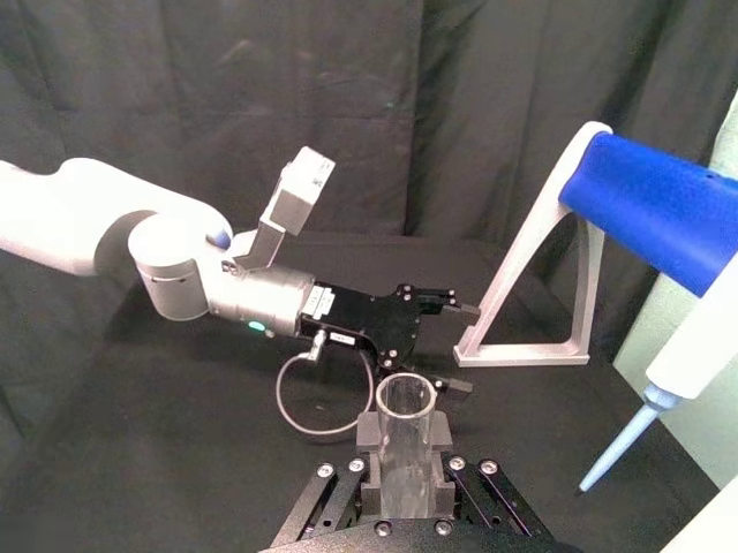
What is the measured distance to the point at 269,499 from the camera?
36.2cm

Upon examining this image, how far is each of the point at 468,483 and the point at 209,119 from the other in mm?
739

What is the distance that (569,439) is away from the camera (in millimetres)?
453

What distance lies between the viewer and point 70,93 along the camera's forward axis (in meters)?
0.714

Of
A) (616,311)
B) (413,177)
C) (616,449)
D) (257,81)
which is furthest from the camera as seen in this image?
(616,311)

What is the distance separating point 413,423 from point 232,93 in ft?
2.327

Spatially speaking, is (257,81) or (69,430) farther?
(257,81)

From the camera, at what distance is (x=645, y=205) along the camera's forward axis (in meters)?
0.339

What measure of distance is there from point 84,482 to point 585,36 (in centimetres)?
84.5

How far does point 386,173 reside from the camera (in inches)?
31.09

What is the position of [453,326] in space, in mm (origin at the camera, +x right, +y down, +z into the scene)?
(114, 65, 603)

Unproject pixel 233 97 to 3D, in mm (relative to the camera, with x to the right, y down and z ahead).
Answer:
(-214, -287, 718)

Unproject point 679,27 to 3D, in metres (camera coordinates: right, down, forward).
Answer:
(0.471, -0.379, 0.681)

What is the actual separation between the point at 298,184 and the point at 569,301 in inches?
31.59

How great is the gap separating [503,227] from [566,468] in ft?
1.728

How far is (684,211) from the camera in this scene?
0.307m

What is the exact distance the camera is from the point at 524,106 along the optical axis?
0.747 metres

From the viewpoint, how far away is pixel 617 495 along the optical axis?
40.0 cm

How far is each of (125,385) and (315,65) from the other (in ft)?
1.721

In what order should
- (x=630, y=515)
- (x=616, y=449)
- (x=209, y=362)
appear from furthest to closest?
(x=209, y=362)
(x=630, y=515)
(x=616, y=449)

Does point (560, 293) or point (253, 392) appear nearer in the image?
point (253, 392)

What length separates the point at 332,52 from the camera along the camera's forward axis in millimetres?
686
